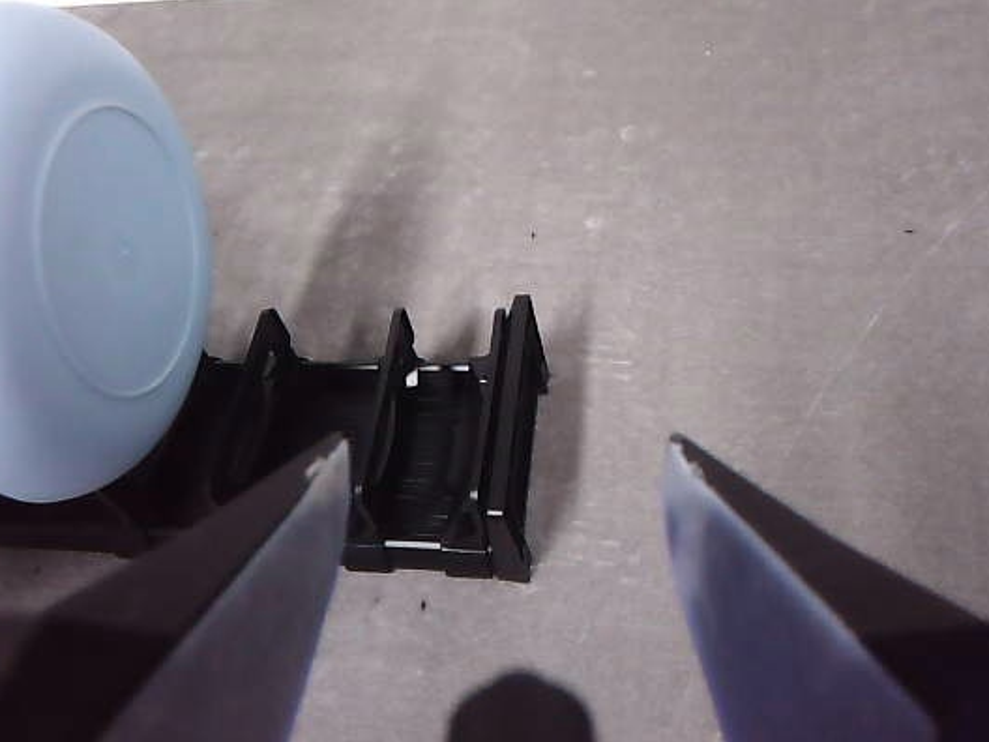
- side-to-side offset of the blue plate at (53,248) from fingertips
- Left: 16.5 cm.
- What is the forward (approach-axis) distance from the jaw tips to the blue plate at (53,248)?
- ~18.9 cm.
